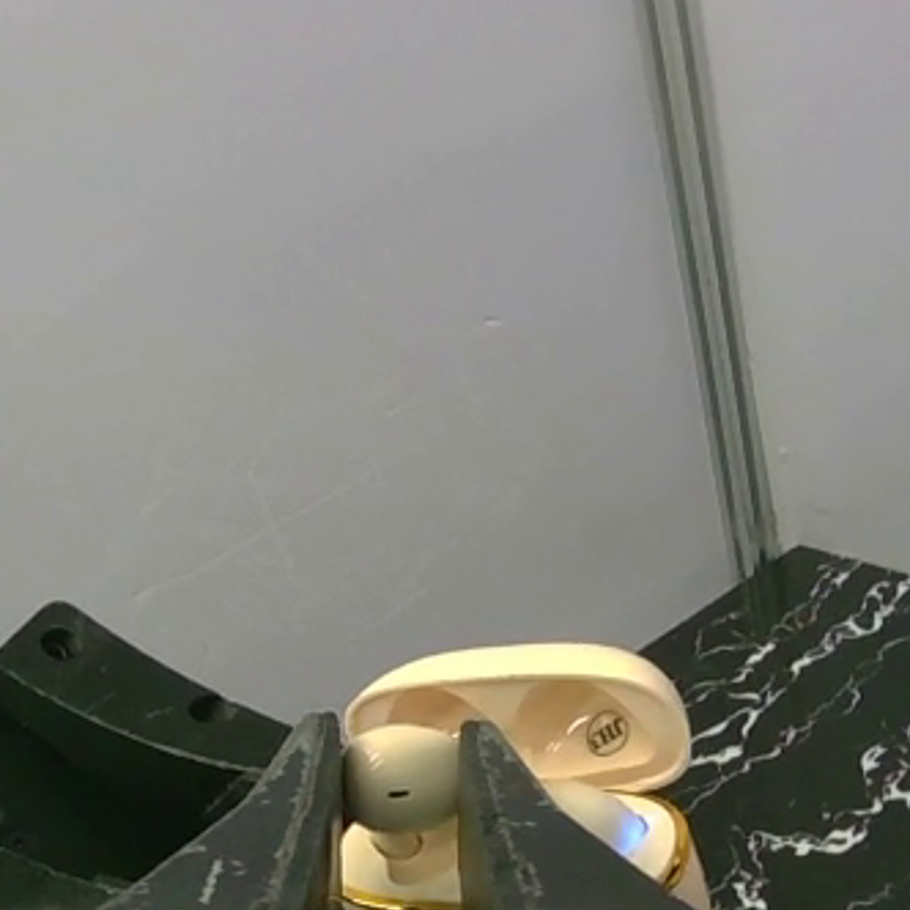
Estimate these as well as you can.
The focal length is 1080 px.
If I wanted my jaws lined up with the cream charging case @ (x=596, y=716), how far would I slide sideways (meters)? Right: 0.028 m
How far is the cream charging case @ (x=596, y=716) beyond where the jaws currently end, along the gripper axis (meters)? 0.005 m
